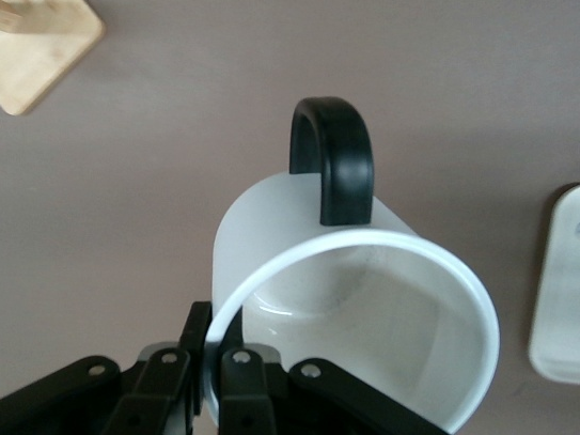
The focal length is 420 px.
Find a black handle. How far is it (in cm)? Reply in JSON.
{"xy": [334, 158], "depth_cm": 12.5}
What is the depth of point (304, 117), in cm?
16.1
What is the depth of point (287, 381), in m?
0.113
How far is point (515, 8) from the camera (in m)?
0.407
